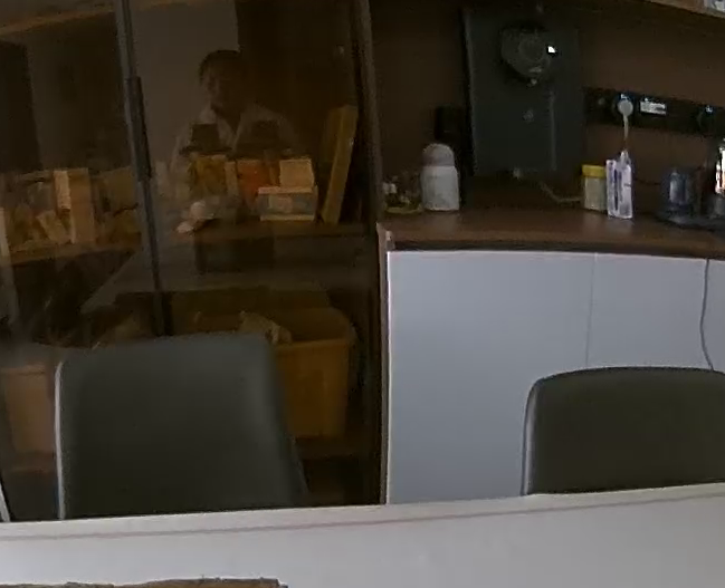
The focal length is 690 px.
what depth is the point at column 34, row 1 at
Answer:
110.9 cm.
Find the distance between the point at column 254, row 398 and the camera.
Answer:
108.4 cm.
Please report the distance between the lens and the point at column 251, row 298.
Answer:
139.2 cm.
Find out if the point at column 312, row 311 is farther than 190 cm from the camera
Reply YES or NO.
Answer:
NO.
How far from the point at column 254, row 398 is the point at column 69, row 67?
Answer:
71.4 cm.
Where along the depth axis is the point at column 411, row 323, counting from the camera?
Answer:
122.4 cm.
